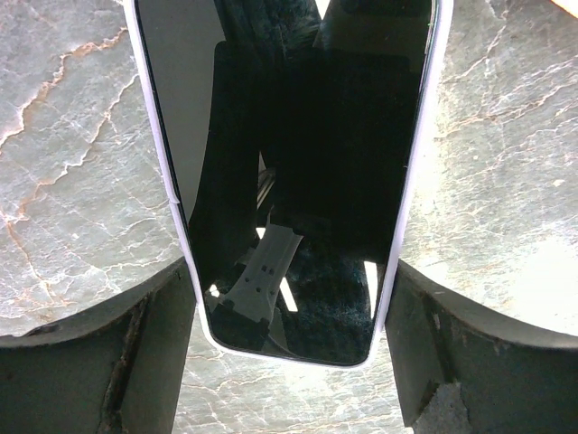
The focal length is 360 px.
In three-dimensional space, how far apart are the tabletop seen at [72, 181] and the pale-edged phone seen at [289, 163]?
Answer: 8.9 cm
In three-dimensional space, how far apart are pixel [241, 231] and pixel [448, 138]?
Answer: 7.9 cm
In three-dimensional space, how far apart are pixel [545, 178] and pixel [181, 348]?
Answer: 14.3 cm
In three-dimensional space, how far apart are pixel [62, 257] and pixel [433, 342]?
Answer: 15.5 cm
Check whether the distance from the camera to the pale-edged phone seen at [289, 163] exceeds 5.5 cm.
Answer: Yes
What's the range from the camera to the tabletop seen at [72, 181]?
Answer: 13.7 cm
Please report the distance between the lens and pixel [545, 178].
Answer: 12.8 cm
